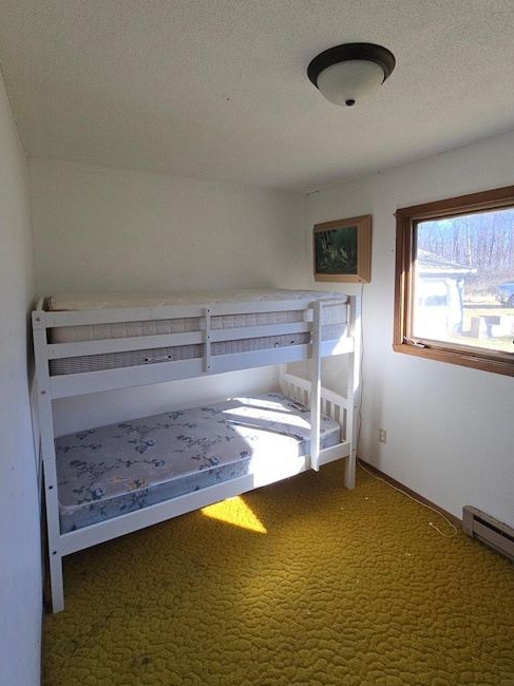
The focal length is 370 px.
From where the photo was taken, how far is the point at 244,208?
9.72 ft

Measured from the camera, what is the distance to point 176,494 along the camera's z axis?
6.53ft

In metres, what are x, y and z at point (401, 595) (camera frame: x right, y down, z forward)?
(0.69, 1.18, 1.80)

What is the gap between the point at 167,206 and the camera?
8.75ft

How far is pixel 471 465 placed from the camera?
2125 mm

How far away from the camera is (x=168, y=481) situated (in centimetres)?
196

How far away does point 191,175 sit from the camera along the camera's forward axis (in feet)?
8.68

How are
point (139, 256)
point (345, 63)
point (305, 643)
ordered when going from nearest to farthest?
point (345, 63) → point (305, 643) → point (139, 256)

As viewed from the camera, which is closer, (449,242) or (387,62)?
(387,62)

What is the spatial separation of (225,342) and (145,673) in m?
1.37

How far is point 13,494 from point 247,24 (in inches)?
59.4

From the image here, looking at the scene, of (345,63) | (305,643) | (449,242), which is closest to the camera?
(345,63)

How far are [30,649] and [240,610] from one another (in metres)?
0.85

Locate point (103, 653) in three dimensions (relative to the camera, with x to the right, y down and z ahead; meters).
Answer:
(-0.61, 1.23, 1.61)

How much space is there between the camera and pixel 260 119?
1.63 m

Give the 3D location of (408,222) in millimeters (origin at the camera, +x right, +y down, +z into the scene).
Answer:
(1014, -812, 2315)

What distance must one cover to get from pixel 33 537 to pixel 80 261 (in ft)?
5.34

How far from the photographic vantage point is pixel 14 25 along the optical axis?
40.0 inches

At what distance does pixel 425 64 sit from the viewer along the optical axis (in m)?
1.15

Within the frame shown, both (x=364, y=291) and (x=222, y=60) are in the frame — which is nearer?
(x=222, y=60)

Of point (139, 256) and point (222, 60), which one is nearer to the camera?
point (222, 60)

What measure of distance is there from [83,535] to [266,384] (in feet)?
6.00

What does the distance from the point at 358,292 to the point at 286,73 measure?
1.74 meters
